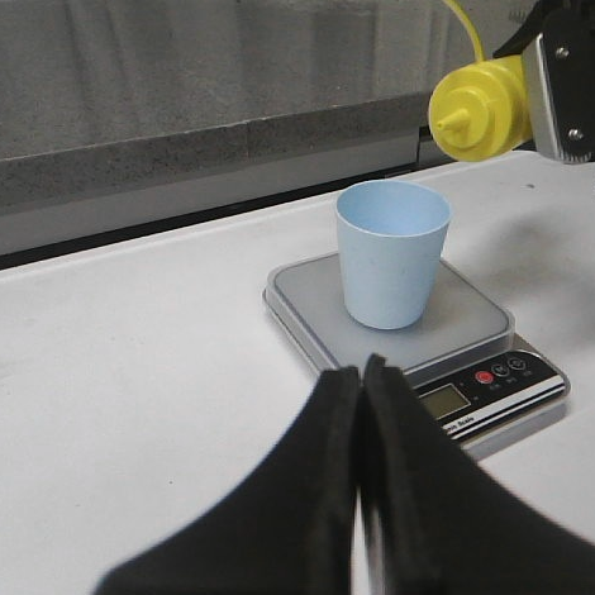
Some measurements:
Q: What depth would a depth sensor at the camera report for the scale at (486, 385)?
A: 40.9 cm
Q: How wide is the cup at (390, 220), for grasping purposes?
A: 6.4 cm
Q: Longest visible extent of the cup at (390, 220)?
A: 10.2 cm
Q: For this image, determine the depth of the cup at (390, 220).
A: 44.4 cm
